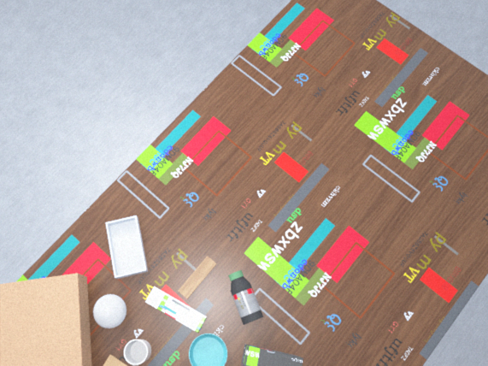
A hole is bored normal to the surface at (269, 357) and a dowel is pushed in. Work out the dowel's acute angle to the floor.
About 90°

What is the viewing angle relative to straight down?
About 16°

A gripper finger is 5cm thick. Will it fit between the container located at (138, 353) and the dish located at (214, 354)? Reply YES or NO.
YES

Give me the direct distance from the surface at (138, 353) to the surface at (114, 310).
About 11cm

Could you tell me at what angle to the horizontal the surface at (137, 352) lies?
About 0°

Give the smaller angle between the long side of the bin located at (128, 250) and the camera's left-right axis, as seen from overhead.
About 76°

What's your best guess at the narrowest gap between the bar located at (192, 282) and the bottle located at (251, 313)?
About 4cm

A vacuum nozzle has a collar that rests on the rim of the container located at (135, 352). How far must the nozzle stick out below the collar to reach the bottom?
About 6cm

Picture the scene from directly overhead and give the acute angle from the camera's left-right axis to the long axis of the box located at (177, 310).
About 28°

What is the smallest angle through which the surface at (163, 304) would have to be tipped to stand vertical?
About 90°

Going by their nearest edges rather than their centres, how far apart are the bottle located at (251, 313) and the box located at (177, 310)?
About 6cm

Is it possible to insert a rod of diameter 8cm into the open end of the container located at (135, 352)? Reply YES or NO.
NO

